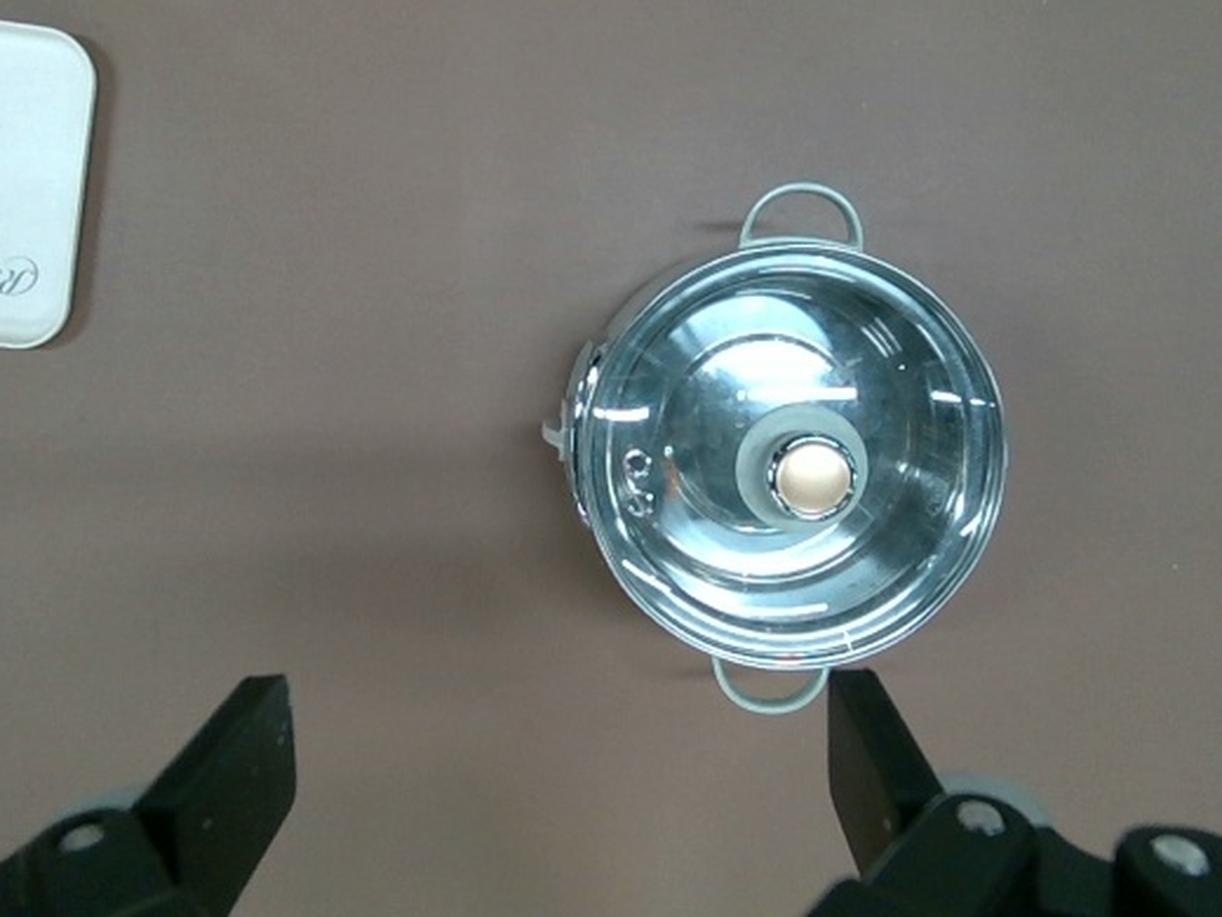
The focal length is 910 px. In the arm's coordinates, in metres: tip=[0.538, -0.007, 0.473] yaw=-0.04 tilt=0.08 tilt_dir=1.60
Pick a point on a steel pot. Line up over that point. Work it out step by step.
Steel pot: pixel (781, 440)
Spot straight below the gripper: (601, 436)
Offset right in the image: about 0.094 m
Offset up in the image: about 0.003 m
Image right, in the arm's axes = (cos(yaw), sin(yaw)) = (cos(-0.04), sin(-0.04)) = (0.999, -0.040)
Image up, in the arm's axes = (-sin(yaw), cos(yaw)) = (0.040, 0.999)
Move = offset right * image right + offset up * image up = 0.094 * (0.999, -0.040) + 0.003 * (0.040, 0.999) = (0.094, -0.001) m
Target = tip + move = (0.538, -0.007) + (0.094, -0.001) = (0.632, -0.008) m
Length of the move = sqrt(0.094^2 + (-0.001)^2) = 0.094 m
Lined up to begin with (within 0.02 m)? 0.094 >= 0.02, so no
